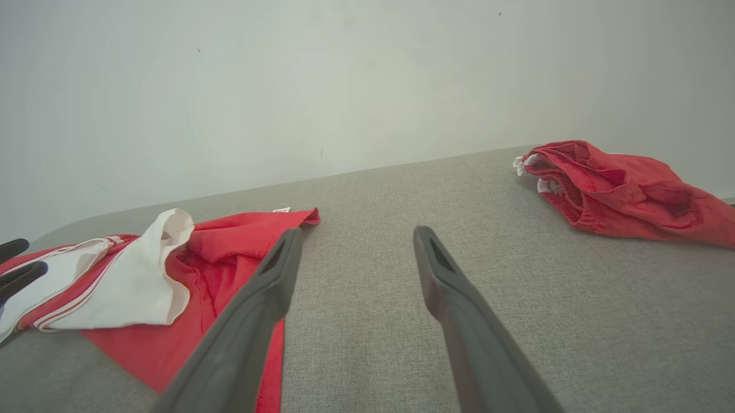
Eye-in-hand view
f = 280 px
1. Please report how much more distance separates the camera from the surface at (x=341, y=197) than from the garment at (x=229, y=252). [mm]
124
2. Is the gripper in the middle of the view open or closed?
The gripper is open, with a gap between its two fingers.
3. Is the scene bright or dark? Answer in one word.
Bright
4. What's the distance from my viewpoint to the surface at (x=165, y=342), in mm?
220
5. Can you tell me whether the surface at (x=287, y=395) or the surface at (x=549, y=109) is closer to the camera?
surface at (x=287, y=395)
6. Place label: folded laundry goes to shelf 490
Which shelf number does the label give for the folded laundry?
Shelf 490
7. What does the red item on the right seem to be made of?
It seems to be made of fabric.
